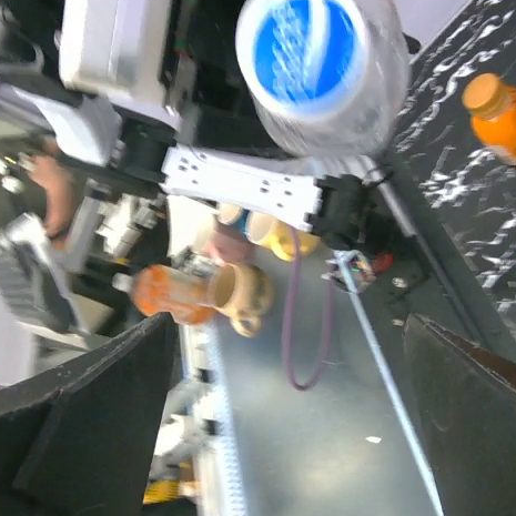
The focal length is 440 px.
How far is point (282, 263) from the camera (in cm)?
79.7
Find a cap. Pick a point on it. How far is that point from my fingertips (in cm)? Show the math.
Where the fingertips would meet: pixel (285, 320), depth ≈ 14.9 cm
Cap: pixel (484, 94), depth ≈ 44.5 cm
Forward = object depth - fingertip depth = 44.5 - 14.9 = 29.6 cm
Right of the fingertips ≈ 20.2 cm
Down from the fingertips ≈ -19.3 cm
Straight-line distance = √(forward² + right² + down²) = √(29.6² + 20.2² + (-19.3)²) = 40.7 cm
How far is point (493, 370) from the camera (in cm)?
9.1
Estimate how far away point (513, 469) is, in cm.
7.5
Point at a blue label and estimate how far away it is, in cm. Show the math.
Pixel: (282, 37)
Edge pixels: (256, 47), (354, 52)
Size in the image = √((354 - 256)² + (52 - 47)²) = 98 px
Real size ≈ 2.1 cm
Depth = focal length · real size / size in the image = 440 · 2.1 / 98 = 9.4 cm
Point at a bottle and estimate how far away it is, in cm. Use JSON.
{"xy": [509, 122], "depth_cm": 46.2}
